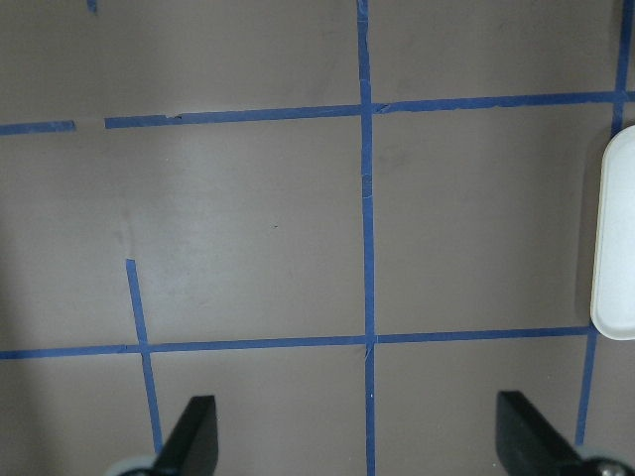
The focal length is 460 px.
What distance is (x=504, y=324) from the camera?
0.491m

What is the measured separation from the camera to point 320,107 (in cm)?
43.4

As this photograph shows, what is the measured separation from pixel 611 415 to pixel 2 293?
68.5cm

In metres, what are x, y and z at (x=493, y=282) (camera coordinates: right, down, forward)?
(0.181, 0.044, 0.478)

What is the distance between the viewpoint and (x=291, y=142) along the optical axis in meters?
0.443

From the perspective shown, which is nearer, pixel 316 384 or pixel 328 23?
pixel 328 23

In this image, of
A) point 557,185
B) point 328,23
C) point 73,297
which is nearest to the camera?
point 328,23

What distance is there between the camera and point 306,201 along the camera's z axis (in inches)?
18.02

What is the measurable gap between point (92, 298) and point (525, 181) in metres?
0.459

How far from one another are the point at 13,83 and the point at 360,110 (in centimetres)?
33.1

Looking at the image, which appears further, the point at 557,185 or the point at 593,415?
the point at 593,415

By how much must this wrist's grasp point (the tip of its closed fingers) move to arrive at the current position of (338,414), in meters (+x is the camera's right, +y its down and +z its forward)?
(0.010, 0.140, 0.361)

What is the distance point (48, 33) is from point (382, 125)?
0.321m

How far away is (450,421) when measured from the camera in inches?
20.60

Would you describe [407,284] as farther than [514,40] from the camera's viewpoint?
Yes

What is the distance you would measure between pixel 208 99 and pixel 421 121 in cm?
20.1

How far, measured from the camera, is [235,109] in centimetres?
43.5

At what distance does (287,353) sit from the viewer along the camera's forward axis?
19.77 inches

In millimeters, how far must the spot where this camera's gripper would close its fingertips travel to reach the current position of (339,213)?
312

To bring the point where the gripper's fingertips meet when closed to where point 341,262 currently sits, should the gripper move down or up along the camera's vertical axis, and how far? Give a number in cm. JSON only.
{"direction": "up", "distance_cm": 3.4}

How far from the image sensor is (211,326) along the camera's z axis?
495 millimetres

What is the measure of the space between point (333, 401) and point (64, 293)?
0.313 metres

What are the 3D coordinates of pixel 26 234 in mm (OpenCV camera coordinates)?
(-300, -5, 472)

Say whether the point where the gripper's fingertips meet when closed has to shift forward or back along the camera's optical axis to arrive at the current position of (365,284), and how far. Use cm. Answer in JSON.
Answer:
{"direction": "forward", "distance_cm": 32.0}

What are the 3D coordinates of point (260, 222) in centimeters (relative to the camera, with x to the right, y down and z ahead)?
(-5.9, -1.7, 46.4)

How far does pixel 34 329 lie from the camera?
0.499 metres

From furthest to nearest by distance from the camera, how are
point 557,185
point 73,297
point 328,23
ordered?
1. point 73,297
2. point 557,185
3. point 328,23
